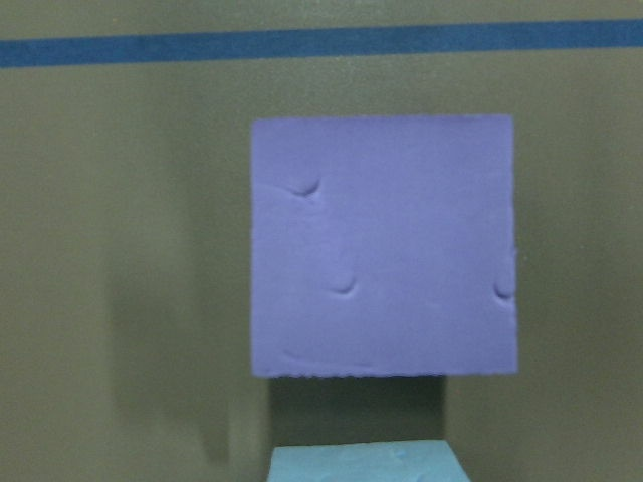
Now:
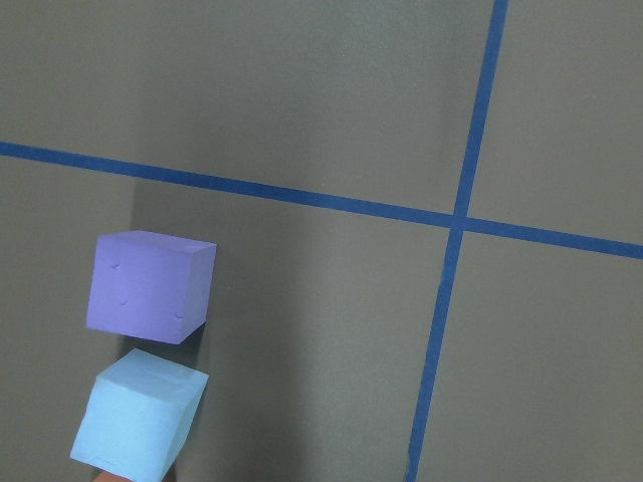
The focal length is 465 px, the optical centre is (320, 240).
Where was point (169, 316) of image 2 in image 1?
[479, 300]
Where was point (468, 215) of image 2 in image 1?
out of view
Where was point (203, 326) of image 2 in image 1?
hidden
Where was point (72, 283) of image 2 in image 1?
[155, 303]
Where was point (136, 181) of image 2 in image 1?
[257, 66]
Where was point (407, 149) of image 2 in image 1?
out of view
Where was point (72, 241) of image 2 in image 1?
[143, 214]
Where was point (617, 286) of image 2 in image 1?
out of view
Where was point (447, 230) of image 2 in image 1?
out of view
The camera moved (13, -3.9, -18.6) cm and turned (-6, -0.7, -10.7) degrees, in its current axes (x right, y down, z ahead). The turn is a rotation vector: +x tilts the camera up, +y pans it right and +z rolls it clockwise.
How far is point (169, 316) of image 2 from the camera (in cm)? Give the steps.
In image 1: (479, 300)
Lens distortion: small
With the camera's turn undone = (479, 300) rotated by (6, 0.7, 10.7) degrees = (474, 280)
Disparity in x = 474 - 169 = 305 px
Pixels from centre = 474 - 320 = 154 px
Depth = (focal length · move right - pixels from centre · move ahead) / disparity = (465 · 13 - 154 · (-18.6)) / 305 = (6045 - (-2864.4)) / 305 = 8909.4 / 305 = 29.2 cm
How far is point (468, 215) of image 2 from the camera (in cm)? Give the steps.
In image 1: out of view, so can't triangulate
Depth by eye ≈ 34.0 cm
